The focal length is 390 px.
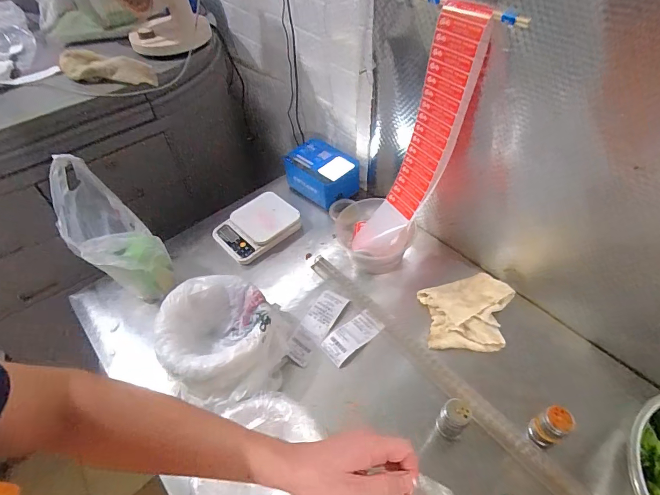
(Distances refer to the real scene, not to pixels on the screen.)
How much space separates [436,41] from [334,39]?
0.913 feet

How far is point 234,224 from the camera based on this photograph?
0.90 m

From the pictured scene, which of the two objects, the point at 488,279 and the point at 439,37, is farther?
the point at 488,279

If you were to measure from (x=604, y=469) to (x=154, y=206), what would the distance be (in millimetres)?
1080

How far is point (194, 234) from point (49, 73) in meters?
0.44

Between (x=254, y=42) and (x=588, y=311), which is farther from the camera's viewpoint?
(x=254, y=42)

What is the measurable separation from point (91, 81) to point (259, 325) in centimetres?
61.4

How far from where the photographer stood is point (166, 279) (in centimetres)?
78.5

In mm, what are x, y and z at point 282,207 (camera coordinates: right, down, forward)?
(-113, -95, 933)

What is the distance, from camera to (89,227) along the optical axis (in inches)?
29.49

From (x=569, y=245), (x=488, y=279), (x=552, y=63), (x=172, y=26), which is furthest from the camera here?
(x=172, y=26)

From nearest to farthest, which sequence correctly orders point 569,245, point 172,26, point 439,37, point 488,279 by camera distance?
point 439,37 → point 569,245 → point 488,279 → point 172,26

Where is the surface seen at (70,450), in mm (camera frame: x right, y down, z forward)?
(-231, 180, 346)

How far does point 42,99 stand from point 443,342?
0.91 m

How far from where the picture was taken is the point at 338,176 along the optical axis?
94.1 centimetres

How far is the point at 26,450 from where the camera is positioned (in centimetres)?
32.9

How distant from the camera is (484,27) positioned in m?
0.54

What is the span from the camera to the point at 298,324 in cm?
76.2

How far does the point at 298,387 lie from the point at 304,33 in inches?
29.91

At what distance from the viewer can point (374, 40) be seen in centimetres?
71.3

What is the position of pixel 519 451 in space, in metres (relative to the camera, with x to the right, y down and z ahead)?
(0.296, 0.318, 0.609)

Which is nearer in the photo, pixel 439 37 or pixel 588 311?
pixel 439 37

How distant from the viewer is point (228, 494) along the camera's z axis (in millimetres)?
516
